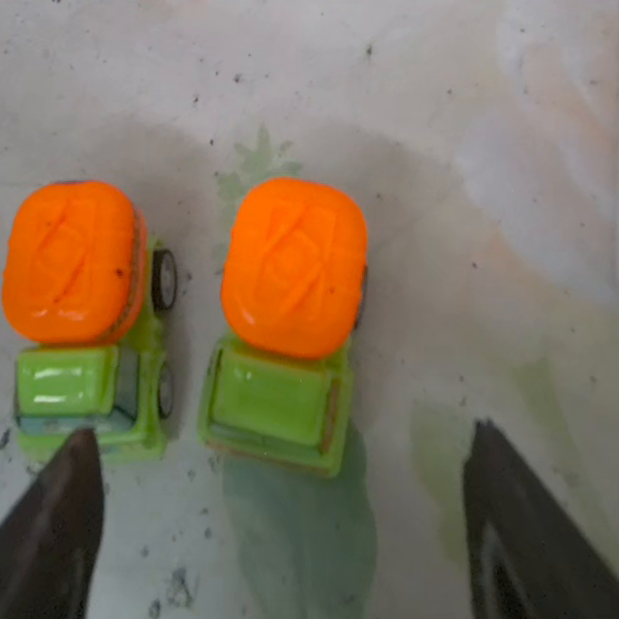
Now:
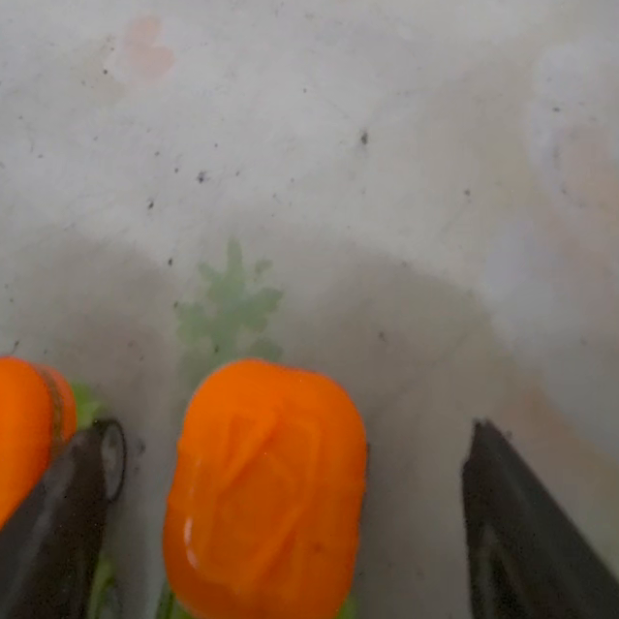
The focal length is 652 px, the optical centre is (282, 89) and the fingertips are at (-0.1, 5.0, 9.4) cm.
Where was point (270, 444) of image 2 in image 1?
[299, 225]
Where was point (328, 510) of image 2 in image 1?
[340, 267]
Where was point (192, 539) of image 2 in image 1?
[241, 287]
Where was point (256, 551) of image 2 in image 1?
[288, 293]
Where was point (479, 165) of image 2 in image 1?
[460, 71]
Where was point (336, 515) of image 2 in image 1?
[345, 271]
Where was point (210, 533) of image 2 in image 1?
[255, 282]
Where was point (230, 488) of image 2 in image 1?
[270, 253]
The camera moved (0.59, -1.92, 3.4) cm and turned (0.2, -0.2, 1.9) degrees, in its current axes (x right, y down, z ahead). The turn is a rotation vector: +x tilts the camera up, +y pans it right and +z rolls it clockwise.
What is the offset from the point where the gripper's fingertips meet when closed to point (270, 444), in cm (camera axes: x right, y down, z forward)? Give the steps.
Same point in image 1: (299, 225)
Lens distortion: small
With the camera's turn undone = (299, 225) rotated by (-0.2, 0.2, -1.9) degrees = (306, 227)
Disparity in y = 227 − 444 = -217 px
Pixels from centre = 227 − 89 = 138 px
Depth = (focal length × move down − pixels from centre × move ahead) / disparity = (652 × (-1.92) − 138 × 3.4) / (-217) = (-1251.84 − 469.2) / (-217) = -1721.04 / (-217) = 7.9 cm
Right of the camera ≈ -0.1 cm
Down from the camera ≈ 4.0 cm
From the fingertips = (right, down, depth) − fingertips = (-0.1, 4.0, 7.9) − (-0.1, 5.0, 9.4) = (0.0, -1.0, -1.5) cm
Would the fingertips close on that exact spot? maybe
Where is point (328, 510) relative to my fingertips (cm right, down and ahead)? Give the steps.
Same point in image 1: (340, 267)
Lens distortion: small
With the camera's turn undone = (340, 267) rotated by (-0.2, 0.2, -1.9) degrees = (348, 267)
Disparity in y = 267 − 510 = -243 px
Pixels from centre = 267 − 89 = 178 px
Depth = (focal length × move down − pixels from centre × move ahead) / disparity = (652 × (-1.92) − 178 × 3.4) / (-243) = (-1251.84 − 605.2) / (-243) = -1857.04 / (-243) = 7.6 cm
Right of the camera ≈ 0.5 cm
Down from the camera ≈ 4.6 cm
From the fingertips = (right, down, depth) − fingertips = (0.5, 4.6, 7.6) − (-0.1, 5.0, 9.4) = (0.6, -0.4, -1.8) cm
Would the fingertips close on that exact spot? maybe
